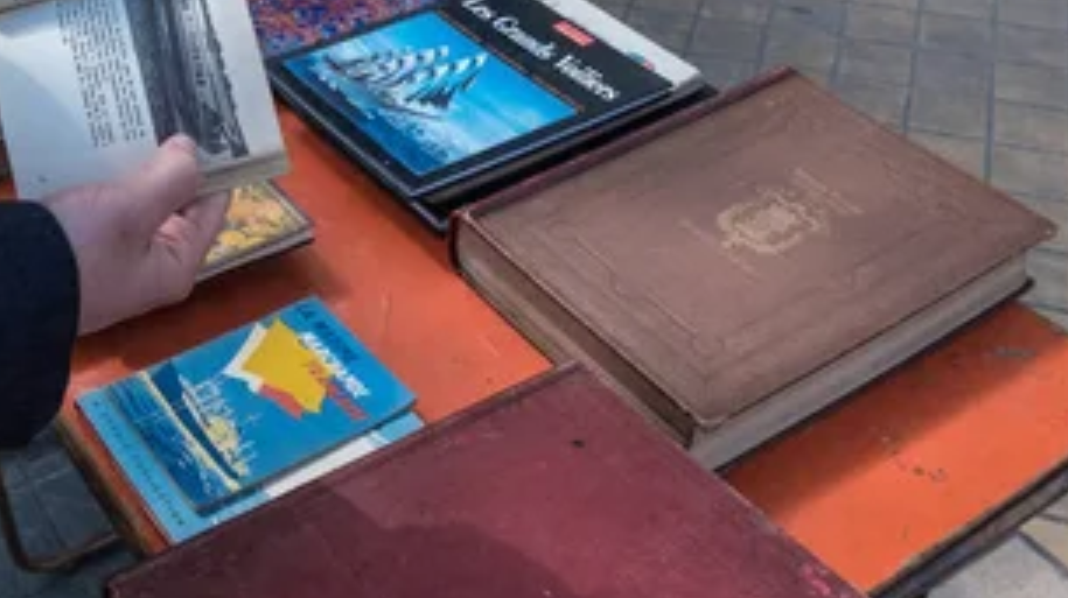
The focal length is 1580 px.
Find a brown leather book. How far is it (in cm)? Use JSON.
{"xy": [747, 260], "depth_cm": 92.4}
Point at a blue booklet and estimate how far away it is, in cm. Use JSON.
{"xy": [250, 407], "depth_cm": 91.5}
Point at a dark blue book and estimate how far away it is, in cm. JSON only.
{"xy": [474, 92], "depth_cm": 111.5}
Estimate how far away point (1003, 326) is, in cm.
94.5
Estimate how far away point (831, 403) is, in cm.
89.9
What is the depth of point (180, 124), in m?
0.820
